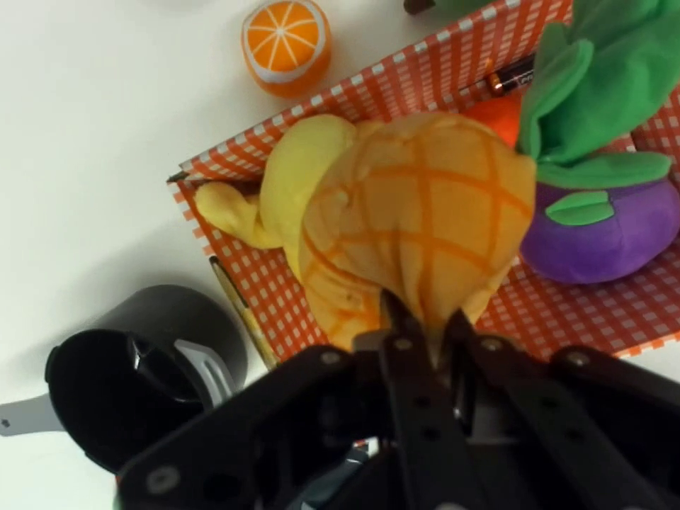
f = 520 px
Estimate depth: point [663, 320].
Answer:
I'd say 258 mm.
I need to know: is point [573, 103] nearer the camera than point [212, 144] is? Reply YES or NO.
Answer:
YES
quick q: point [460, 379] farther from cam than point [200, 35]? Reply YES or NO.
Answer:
NO
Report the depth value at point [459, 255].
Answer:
I'd estimate 146 mm.
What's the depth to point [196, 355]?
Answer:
Maybe 309 mm.
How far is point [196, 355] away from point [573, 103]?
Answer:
Estimated: 242 mm.
